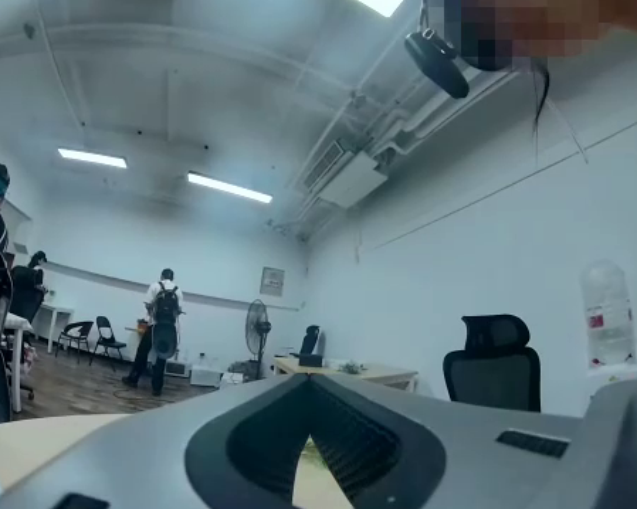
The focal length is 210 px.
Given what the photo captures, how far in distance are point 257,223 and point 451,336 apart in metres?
4.229

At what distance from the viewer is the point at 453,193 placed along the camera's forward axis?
1.893 meters

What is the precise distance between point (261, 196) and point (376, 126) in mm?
1838

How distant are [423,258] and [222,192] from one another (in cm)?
367.8

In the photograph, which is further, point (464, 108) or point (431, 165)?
point (431, 165)

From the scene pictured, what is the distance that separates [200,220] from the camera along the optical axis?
4.106 meters

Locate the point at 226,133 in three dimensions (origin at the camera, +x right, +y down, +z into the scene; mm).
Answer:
(-1292, -1724, 2688)

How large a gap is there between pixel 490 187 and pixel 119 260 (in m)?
5.556

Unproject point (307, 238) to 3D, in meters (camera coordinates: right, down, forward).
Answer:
(-0.276, -0.383, 5.181)

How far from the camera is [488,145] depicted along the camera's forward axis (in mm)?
1578

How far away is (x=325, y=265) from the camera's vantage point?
407.2 cm

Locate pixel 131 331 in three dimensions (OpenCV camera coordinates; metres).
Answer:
(-3.428, 1.360, 3.002)

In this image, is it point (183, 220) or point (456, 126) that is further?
point (183, 220)

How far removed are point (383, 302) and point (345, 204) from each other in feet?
5.193

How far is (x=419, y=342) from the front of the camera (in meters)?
1.893

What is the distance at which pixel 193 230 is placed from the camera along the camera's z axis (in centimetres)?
400.2

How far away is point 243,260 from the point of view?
438.1cm

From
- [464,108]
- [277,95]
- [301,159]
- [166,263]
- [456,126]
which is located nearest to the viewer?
[464,108]

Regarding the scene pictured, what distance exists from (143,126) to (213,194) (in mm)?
1781

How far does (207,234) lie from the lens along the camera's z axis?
412.8 centimetres

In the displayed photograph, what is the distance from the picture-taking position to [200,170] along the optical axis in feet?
10.960

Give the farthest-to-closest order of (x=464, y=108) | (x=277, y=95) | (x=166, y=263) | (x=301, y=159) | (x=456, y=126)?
(x=166, y=263) → (x=301, y=159) → (x=277, y=95) → (x=456, y=126) → (x=464, y=108)

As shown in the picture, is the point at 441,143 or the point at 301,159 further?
the point at 301,159
